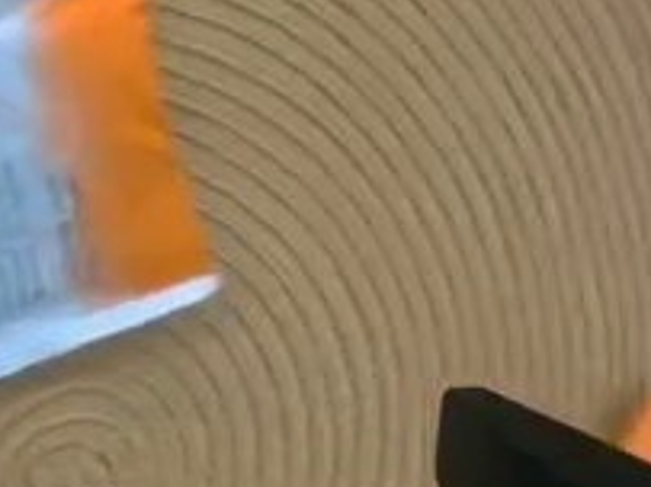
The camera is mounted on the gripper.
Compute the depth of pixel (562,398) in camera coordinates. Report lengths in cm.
The camera is 24.1cm from pixel (562,398).

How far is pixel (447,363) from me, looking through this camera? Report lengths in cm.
Looks like 22.2cm.

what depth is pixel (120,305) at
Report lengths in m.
0.175m or so.

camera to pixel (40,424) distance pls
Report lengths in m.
About 0.176m.

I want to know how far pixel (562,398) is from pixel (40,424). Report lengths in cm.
About 11.9cm apart.

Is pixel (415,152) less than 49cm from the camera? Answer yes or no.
yes

